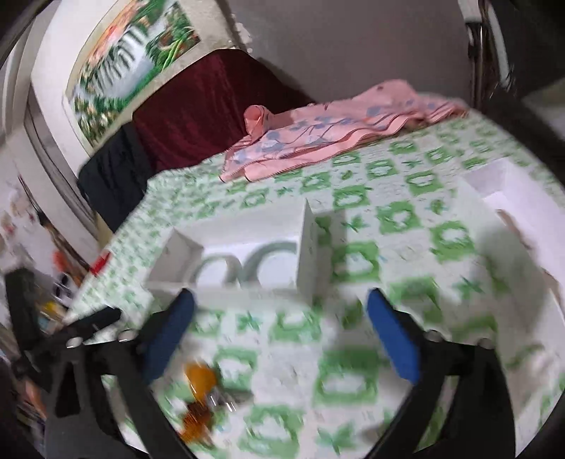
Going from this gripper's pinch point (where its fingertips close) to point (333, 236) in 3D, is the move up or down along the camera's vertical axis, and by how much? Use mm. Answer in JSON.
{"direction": "up", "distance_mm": 32}

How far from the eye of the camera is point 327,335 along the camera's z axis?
0.475 feet

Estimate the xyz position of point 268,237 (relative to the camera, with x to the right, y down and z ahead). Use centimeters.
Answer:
(-1.4, 0.7, 24.4)

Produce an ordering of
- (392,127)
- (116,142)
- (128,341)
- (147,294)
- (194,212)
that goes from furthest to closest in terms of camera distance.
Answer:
(116,142) → (194,212) → (392,127) → (147,294) → (128,341)

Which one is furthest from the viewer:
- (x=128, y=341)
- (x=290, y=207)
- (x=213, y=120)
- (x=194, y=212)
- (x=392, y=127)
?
(x=213, y=120)

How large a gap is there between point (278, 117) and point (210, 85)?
0.215m

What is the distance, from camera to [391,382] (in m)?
0.101

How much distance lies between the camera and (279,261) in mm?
216

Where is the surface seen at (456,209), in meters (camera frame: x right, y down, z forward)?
(0.175, -0.022, 0.164)

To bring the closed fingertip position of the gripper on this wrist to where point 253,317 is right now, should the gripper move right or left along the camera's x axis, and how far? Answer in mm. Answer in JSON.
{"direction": "left", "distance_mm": 26}

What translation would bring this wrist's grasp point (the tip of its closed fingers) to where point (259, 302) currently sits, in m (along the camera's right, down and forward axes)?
(-0.018, 0.021, 0.039)

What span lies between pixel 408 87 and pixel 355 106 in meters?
0.193

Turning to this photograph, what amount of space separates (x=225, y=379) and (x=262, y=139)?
0.453 m

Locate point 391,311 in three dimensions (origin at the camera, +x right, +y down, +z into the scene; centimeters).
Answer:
(5.1, 3.7, 8.6)

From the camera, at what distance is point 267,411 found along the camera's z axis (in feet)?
0.379

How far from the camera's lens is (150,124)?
1.811ft

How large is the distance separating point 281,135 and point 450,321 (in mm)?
436

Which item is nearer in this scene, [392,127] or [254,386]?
[254,386]

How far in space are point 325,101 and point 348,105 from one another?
0.123 metres

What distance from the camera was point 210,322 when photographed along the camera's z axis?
0.194 m

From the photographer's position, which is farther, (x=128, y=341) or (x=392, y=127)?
(x=392, y=127)

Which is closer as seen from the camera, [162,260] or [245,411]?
[245,411]

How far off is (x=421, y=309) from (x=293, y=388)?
0.354ft

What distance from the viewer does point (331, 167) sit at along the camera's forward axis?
306 millimetres

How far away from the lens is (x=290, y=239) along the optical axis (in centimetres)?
23.0

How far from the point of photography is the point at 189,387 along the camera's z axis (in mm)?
137

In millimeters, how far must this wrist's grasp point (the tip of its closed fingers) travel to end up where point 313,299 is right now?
52
